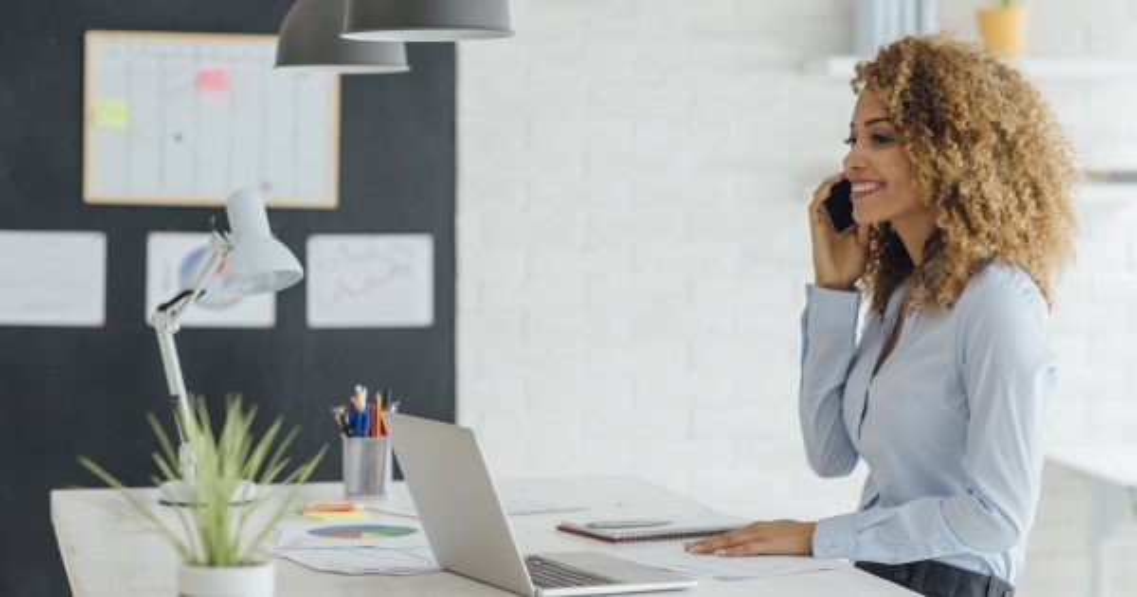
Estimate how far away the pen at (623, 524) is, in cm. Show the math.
Edge pixels: (584, 525), (672, 523)
Physical span across the line of sight ≈ 13.0 cm
Span in pixels = sqrt((672 - 584)^2 + (525 - 523)^2) = 88 px
Focal length ≈ 1690 px
Depth = focal length * physical span / span in pixels = 1690 * 13.0 / 88 = 249.7 cm
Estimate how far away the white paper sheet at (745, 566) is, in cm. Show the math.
Edge pixels: (617, 548), (823, 571)
Physical span across the line of sight ≈ 27.4 cm
Span in pixels = sqrt((823 - 617)^2 + (571 - 548)^2) = 207 px
Depth = focal length * physical span / span in pixels = 1690 * 27.4 / 207 = 223.7 cm
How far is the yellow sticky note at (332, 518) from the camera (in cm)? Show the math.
Edge pixels: (303, 517), (371, 517)
Physical span across the line of sight ≈ 10.7 cm
Span in pixels = 371 - 303 = 68 px
Depth = focal length * physical span / span in pixels = 1690 * 10.7 / 68 = 265.9 cm
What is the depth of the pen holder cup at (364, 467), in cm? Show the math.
Edge pixels: (367, 437), (367, 499)
Physical span across the line of sight ≈ 10.8 cm
Span in pixels = 499 - 437 = 62 px
Depth = focal length * physical span / span in pixels = 1690 * 10.8 / 62 = 294.4 cm
